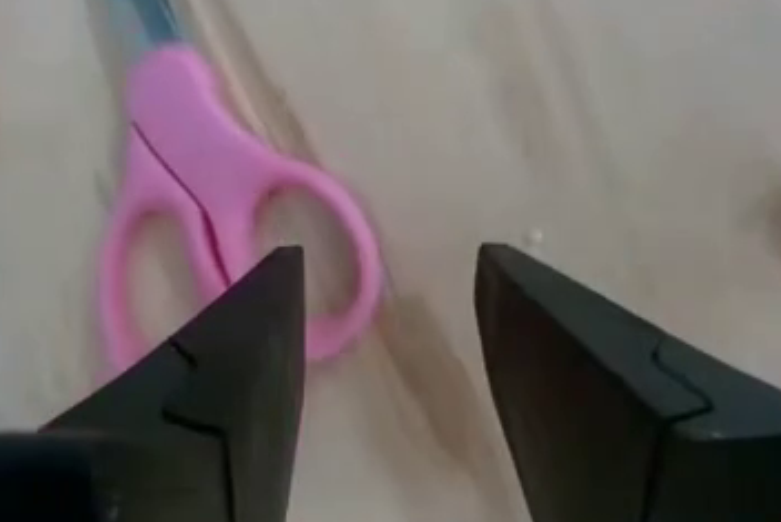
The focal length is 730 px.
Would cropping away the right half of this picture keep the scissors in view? Yes
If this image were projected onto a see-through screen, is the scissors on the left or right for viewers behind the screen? Right
